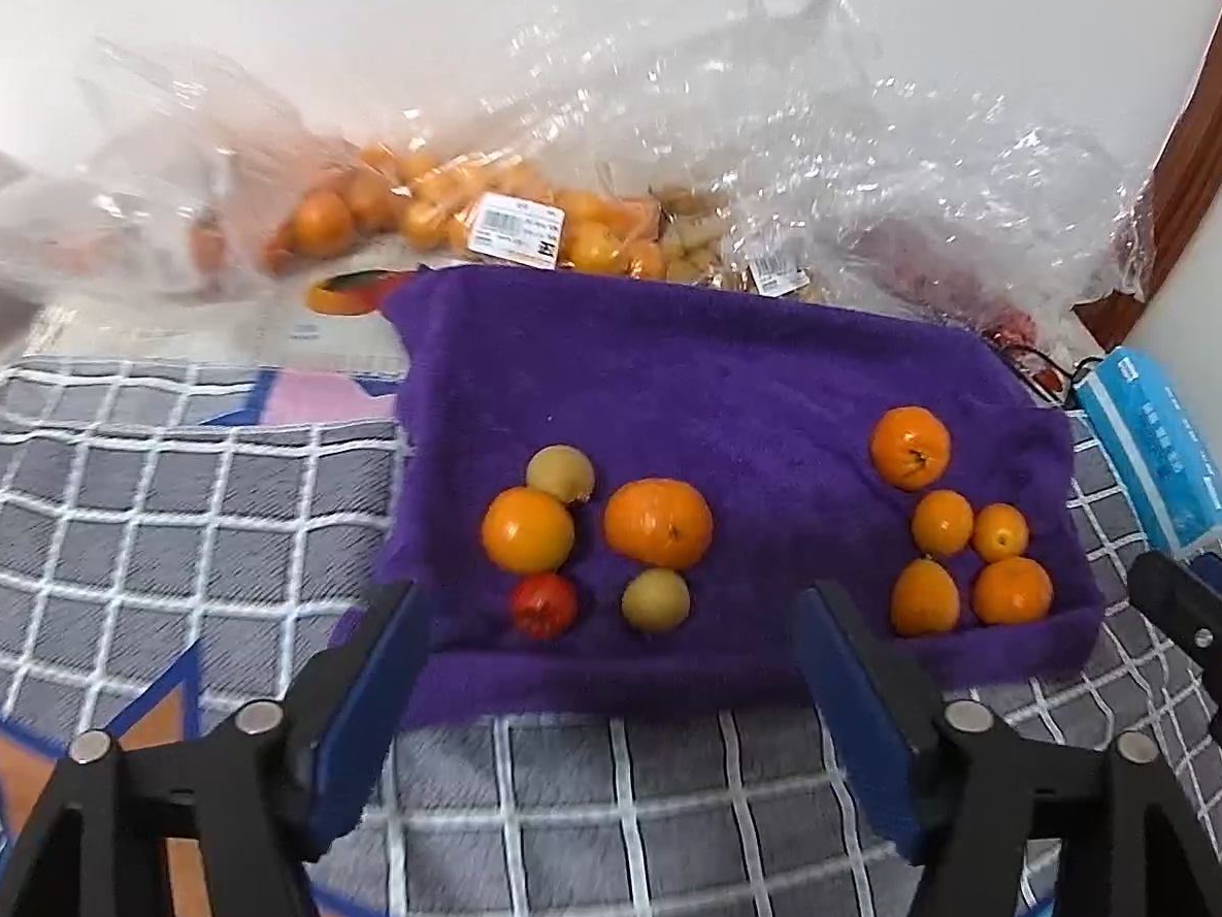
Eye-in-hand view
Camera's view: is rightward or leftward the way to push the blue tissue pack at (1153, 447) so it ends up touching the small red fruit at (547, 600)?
leftward
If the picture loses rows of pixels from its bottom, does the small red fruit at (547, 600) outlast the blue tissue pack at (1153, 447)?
no
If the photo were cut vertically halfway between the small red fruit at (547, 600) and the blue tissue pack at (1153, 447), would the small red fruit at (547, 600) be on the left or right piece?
left
